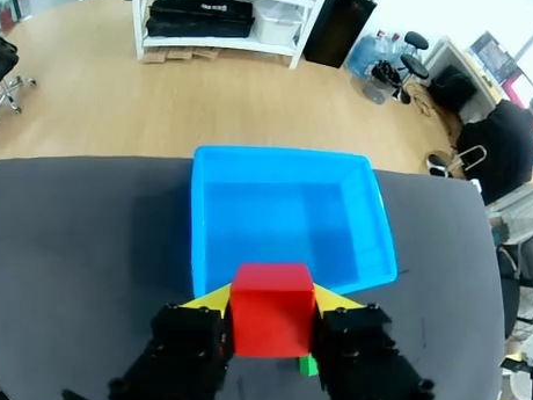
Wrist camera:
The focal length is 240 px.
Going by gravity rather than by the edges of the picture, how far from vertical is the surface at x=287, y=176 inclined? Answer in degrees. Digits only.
6
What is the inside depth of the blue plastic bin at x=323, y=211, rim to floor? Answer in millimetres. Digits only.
71
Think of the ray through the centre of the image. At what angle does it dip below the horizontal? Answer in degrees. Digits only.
62
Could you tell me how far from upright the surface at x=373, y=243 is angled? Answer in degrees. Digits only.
2
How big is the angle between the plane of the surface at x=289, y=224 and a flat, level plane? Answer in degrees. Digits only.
4
